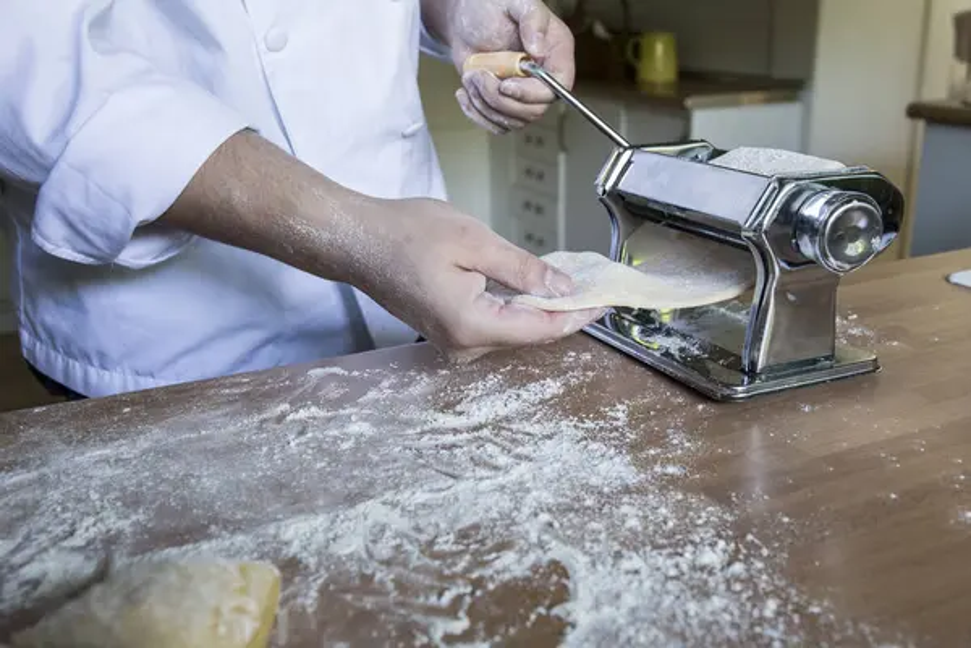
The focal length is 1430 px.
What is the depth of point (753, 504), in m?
0.79
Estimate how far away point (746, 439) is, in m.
0.86
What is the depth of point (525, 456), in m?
0.84
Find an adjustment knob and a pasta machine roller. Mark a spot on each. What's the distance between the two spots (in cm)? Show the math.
Adjustment knob: pixel (840, 230), depth ~ 89.1 cm
Pasta machine roller: pixel (766, 237), depth ~ 90.2 cm
Offset across the image ~ 4.4 cm
Depth offset = 90.2 - 89.1 = 1.1 cm
Distance = sqrt(offset across the image**2 + depth offset**2) = sqrt(4.4**2 + 1.1**2) = 4.5 cm
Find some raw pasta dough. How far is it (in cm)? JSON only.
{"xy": [652, 272], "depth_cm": 103.2}
